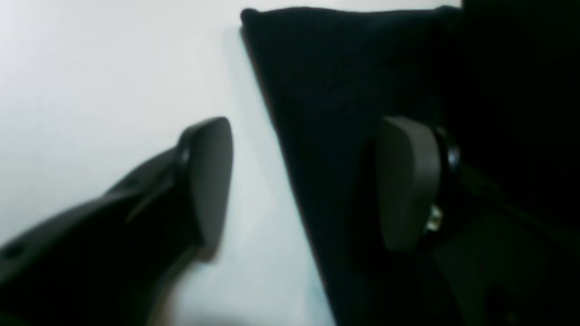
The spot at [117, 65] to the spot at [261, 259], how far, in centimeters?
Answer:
8.6
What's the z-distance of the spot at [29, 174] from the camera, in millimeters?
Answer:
93
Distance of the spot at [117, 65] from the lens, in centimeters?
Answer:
10.6
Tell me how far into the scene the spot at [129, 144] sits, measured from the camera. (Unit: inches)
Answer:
4.1
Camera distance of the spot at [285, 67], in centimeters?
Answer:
12.6
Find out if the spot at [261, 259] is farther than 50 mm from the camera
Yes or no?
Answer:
yes
